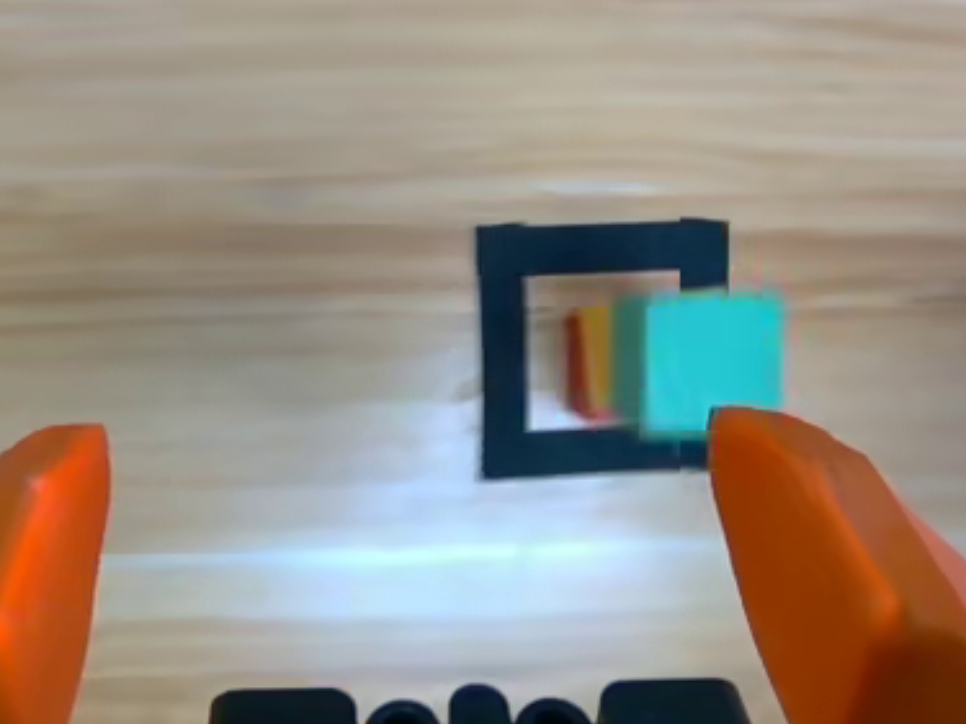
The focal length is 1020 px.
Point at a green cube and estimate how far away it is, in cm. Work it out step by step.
Location: (691, 351)
Opposite edges: (614, 365), (781, 365)
Apparent size = 781 - 614 = 167 px
Physical size ≈ 5.2 cm
Distance from the camera = focal length * physical size / apparent size = 1020 * 5.2 / 167 = 31.8 cm
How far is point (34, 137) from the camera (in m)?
0.402
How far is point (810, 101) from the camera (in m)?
0.402
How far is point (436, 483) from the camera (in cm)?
41.4
